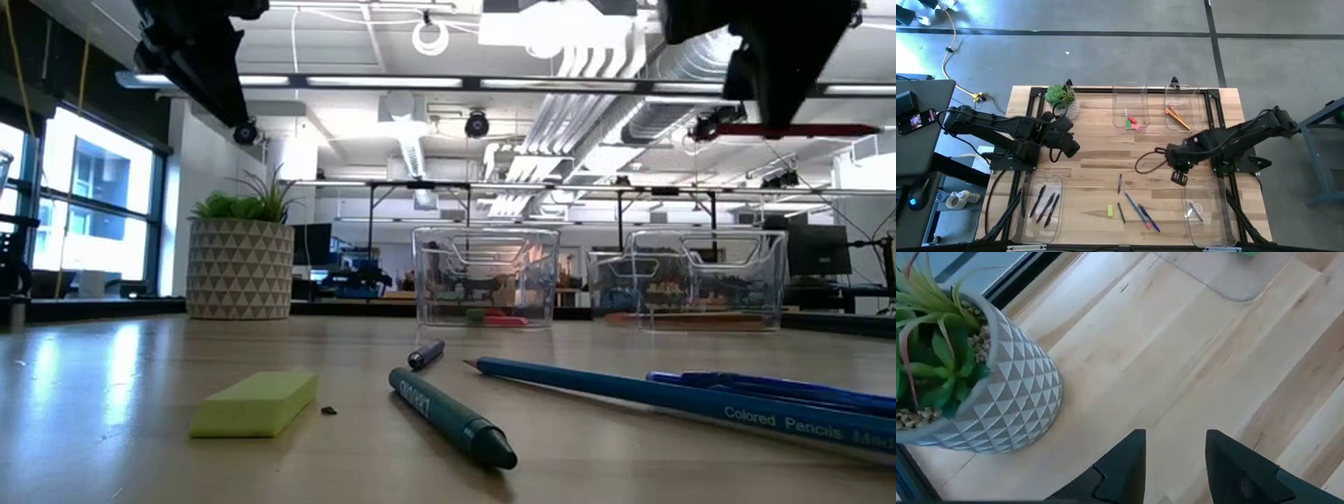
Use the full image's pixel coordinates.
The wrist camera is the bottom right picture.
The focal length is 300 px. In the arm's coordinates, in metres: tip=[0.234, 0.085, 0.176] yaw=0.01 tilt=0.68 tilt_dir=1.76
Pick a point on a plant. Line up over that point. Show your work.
Plant: at (946, 363)
Where the gripper would land: (1193, 474)
Offset right in the picture ~ -0.163 m
Offset up in the picture ~ 0.067 m
Picture right, in the arm's axes = (cos(yaw), sin(yaw)) = (cos(0.01), sin(0.01)) = (1.000, 0.010)
Picture up, in the arm's axes = (-sin(yaw), cos(yaw)) = (-0.010, 1.000)
Move = offset right * picture right + offset up * picture up = -0.163 * (1.000, 0.010) + 0.067 * (-0.010, 1.000) = (-0.164, 0.065) m
New position = tip + move = (0.234, 0.085) + (-0.164, 0.065) = (0.070, 0.150) m
Length of the move = sqrt((-0.164)**2 + 0.065**2) = 0.176 m
Lined up before moving (within 0.02 m)? 0.176 >= 0.02, so no
